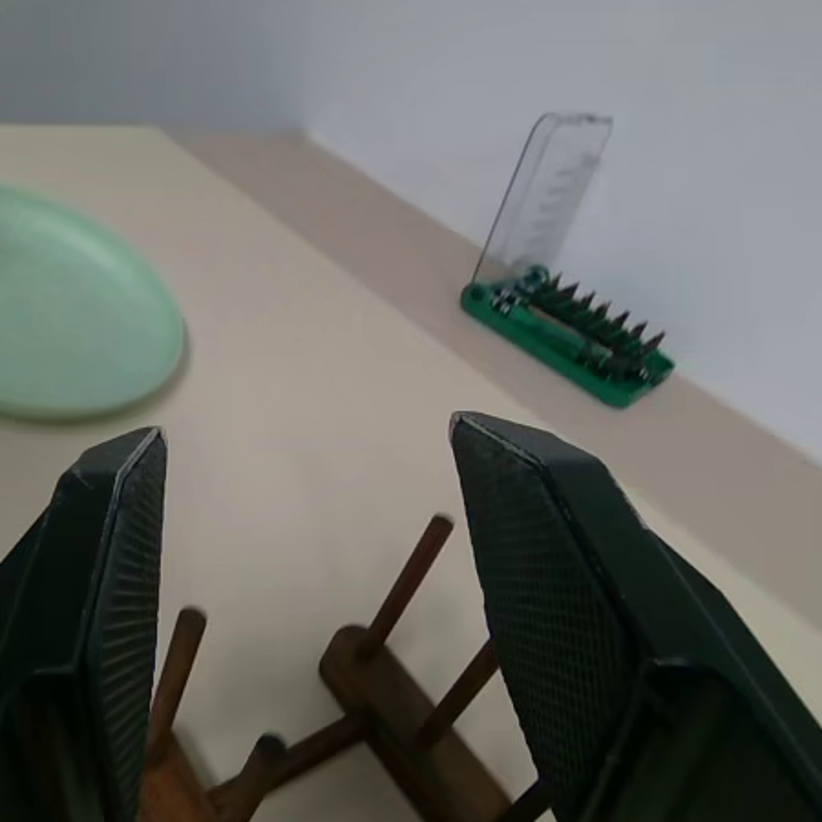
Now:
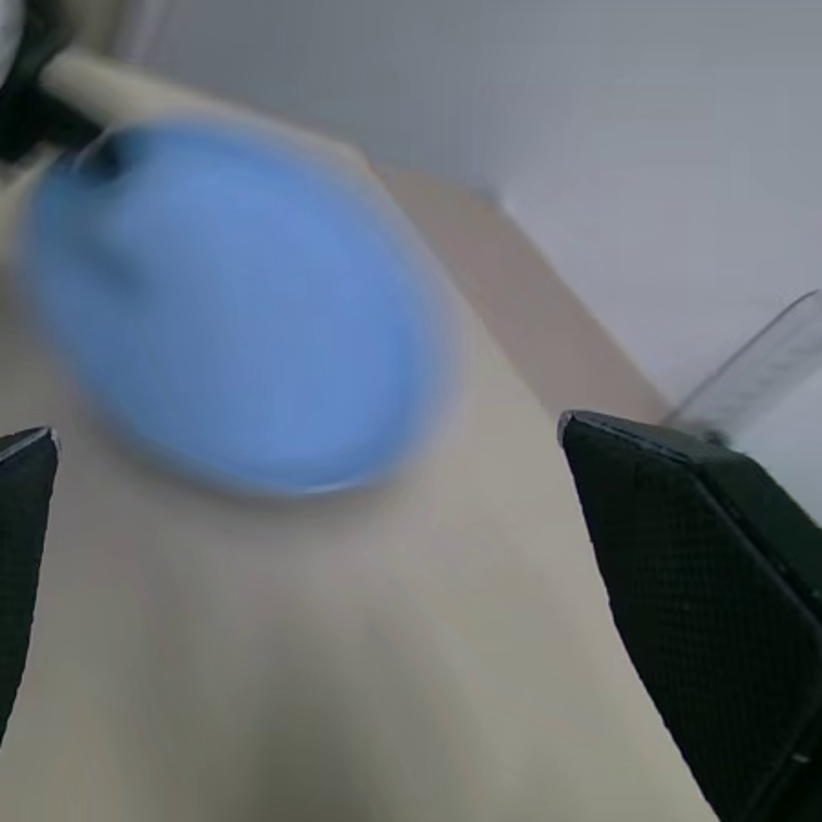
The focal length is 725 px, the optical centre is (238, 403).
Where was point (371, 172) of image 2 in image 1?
[178, 146]
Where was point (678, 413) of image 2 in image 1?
[499, 260]
